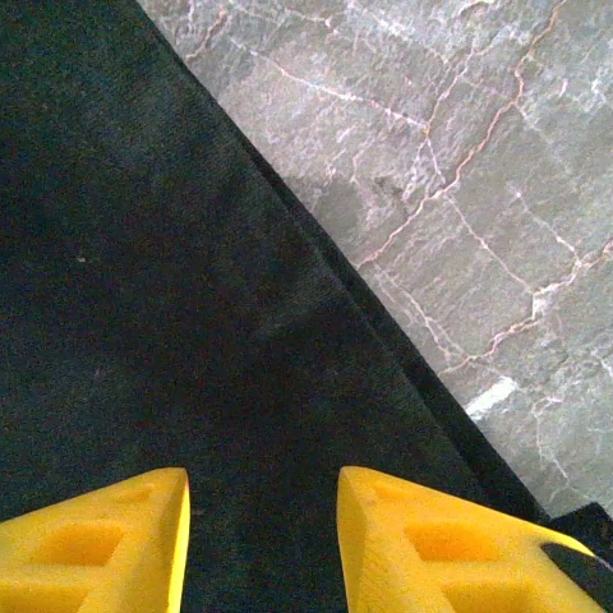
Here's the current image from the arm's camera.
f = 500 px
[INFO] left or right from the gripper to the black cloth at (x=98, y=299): left
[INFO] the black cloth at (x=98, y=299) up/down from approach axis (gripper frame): 3.0 cm up
